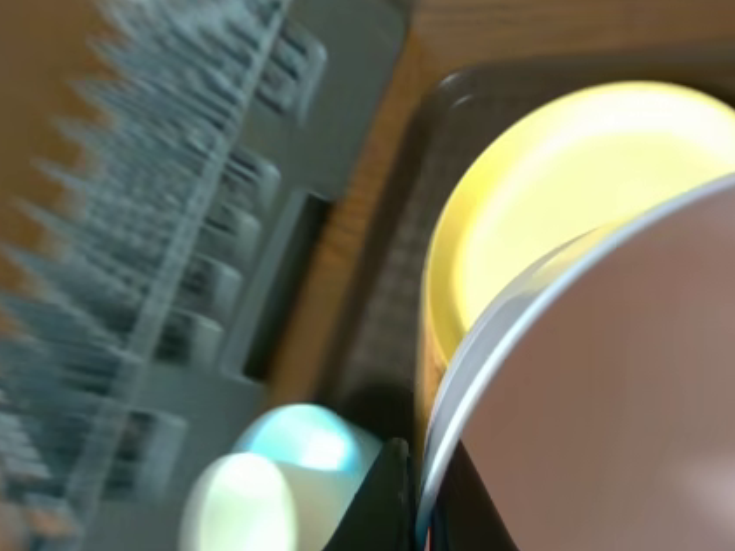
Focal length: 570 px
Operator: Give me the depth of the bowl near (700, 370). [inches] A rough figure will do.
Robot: 4 inches.
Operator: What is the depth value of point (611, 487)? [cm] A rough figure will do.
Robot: 11 centimetres.
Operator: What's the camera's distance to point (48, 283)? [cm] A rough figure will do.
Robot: 72 centimetres.
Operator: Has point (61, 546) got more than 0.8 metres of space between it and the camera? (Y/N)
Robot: N.
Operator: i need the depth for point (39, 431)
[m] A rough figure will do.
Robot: 0.55 metres.
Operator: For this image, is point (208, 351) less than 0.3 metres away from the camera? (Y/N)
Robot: N.
